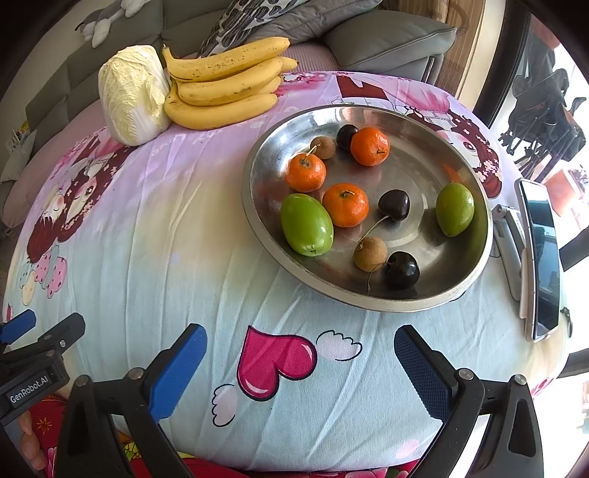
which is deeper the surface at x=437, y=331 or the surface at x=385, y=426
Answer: surface at x=437, y=331
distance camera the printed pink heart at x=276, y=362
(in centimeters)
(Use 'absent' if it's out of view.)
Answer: 14
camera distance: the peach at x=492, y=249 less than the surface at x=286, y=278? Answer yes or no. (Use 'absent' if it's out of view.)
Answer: absent
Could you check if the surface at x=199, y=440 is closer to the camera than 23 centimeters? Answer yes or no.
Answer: yes
